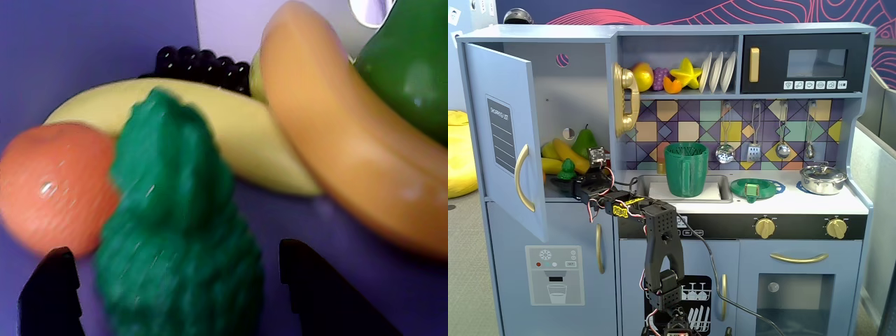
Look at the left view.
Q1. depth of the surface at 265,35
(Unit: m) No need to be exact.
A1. Approx. 0.21 metres

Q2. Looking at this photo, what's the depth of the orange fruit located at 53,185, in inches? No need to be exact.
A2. Approx. 6 inches

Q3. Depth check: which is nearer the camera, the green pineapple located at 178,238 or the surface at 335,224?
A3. The green pineapple located at 178,238

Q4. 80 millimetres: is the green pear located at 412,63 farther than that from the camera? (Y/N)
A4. Y

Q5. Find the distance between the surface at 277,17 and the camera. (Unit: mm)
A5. Approx. 204 millimetres

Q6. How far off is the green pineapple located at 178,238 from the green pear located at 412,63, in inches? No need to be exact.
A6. Approx. 5 inches

